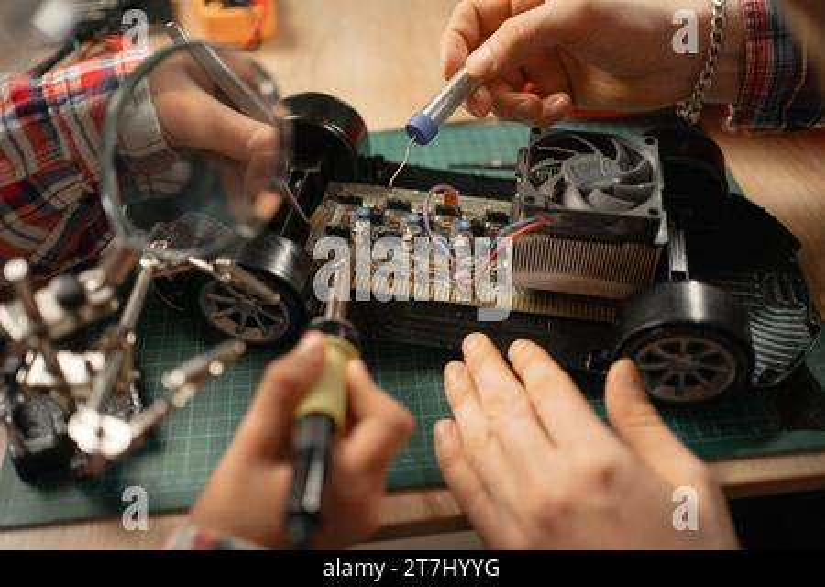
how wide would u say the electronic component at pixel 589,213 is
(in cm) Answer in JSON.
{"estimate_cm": 8.4}
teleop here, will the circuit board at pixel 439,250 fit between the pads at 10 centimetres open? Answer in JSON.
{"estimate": true}
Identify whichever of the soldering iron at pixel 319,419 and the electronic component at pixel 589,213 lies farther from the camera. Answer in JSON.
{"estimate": "electronic component"}
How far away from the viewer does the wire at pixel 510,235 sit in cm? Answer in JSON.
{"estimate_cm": 60.3}
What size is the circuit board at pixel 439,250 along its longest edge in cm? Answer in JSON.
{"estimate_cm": 18.8}
